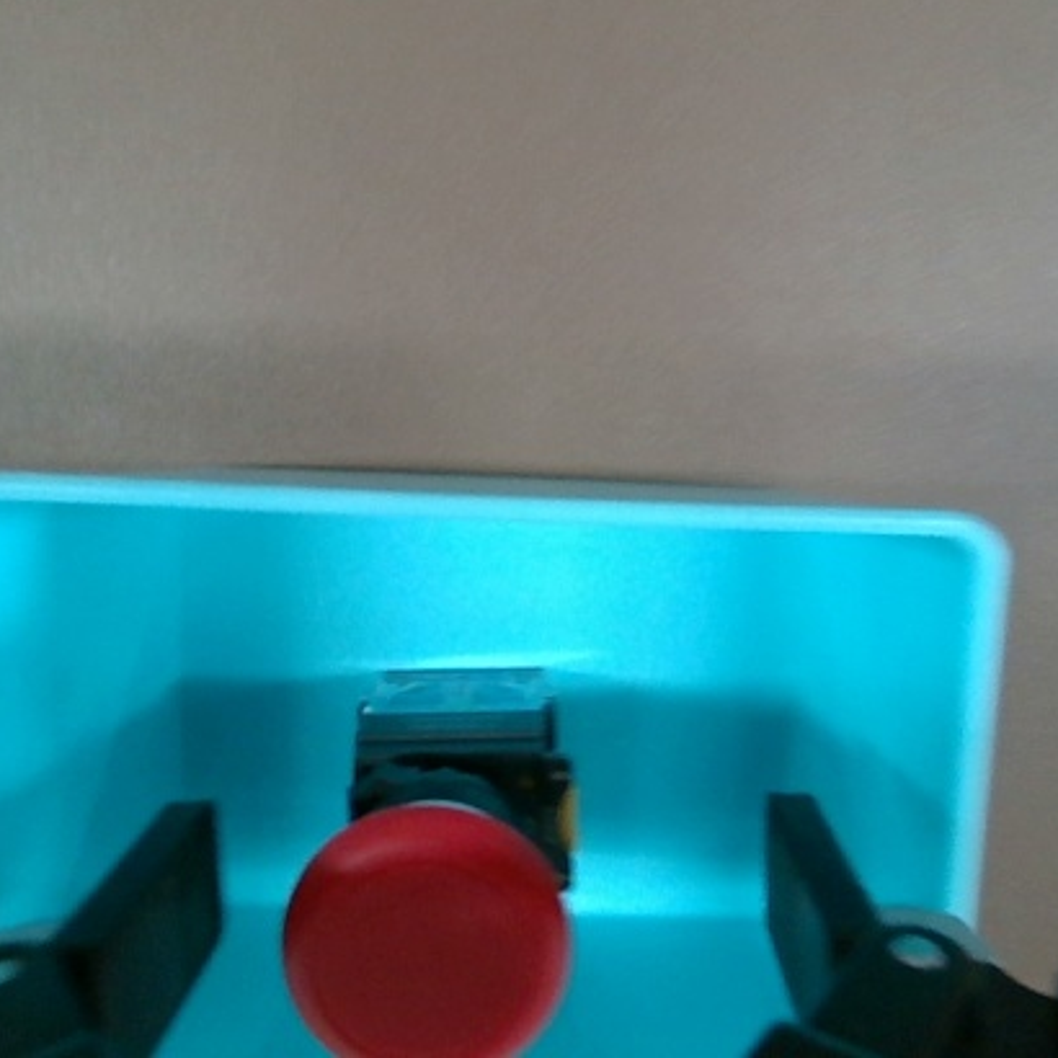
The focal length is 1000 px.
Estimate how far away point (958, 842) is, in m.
0.158
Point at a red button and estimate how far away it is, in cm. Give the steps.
Location: (429, 927)
Edge pixels: (285, 930), (568, 930)
Apparent span = 568 - 285 = 283 px
True span ≈ 3.7 cm
Depth = focal length · true span / apparent span = 1000 · 3.7 / 283 = 13.1 cm
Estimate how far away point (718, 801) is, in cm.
21.6
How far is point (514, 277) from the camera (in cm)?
20.1
